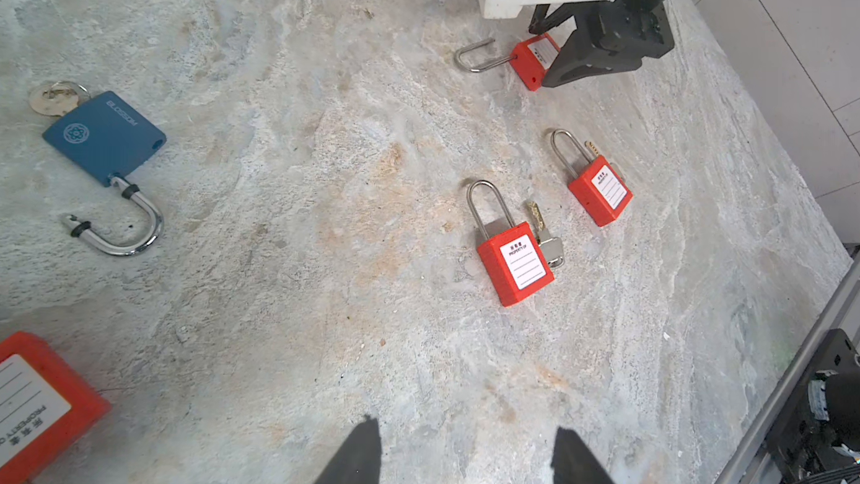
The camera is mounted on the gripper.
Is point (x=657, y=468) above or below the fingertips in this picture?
In the picture, point (x=657, y=468) is below the fingertips.
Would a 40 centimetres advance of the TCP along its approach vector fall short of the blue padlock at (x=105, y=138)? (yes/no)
No.
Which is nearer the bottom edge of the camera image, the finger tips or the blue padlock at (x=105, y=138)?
The finger tips are nearer the bottom of the camera image than the blue padlock at (x=105, y=138).
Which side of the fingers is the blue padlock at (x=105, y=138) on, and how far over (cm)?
18.1 centimetres left to line up with the blue padlock at (x=105, y=138).
